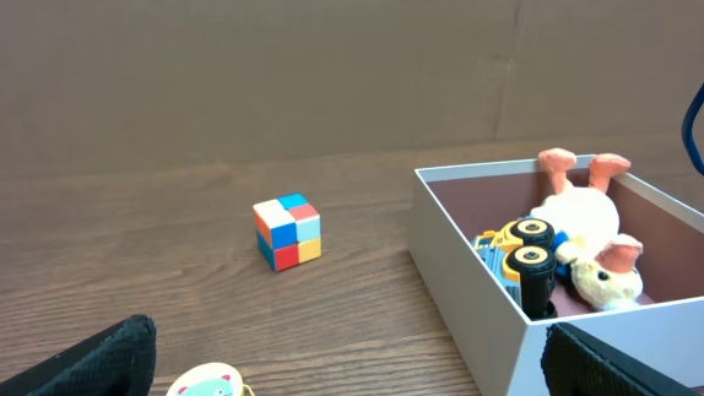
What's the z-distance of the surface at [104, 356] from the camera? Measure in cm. Around 7.6 cm.
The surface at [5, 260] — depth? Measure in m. Around 0.394 m.
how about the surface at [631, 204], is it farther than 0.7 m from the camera No.
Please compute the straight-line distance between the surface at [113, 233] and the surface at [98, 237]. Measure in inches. Around 0.6 in.
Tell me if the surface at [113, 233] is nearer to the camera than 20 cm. No.
